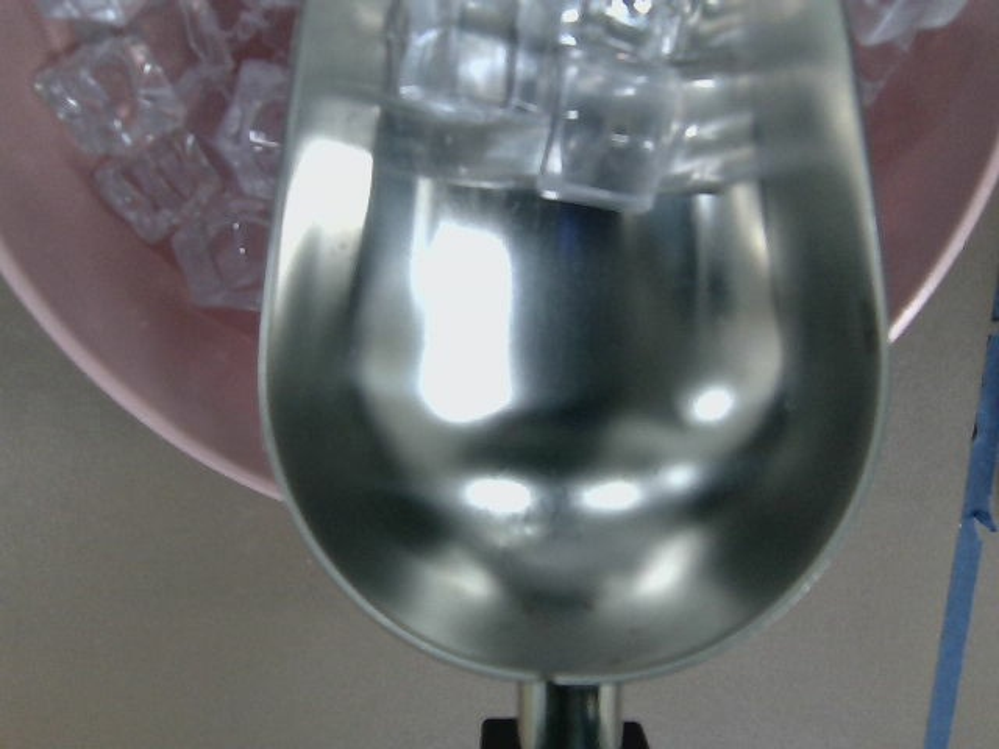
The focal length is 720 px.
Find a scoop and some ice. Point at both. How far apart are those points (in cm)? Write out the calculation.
Scoop: pixel (573, 429), depth ≈ 13.5 cm
Ice: pixel (158, 186), depth ≈ 15.7 cm
Gap in the image plane ≈ 10.2 cm
Depth gap = 15.7 - 13.5 = 2.2 cm
Straight-line distance = √(gap in the image plane² + depth gap²) = √(10.2² + 2.2²) = 10.4 cm
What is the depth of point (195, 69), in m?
0.154
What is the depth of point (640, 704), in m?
0.263
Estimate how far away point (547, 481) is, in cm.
13.2
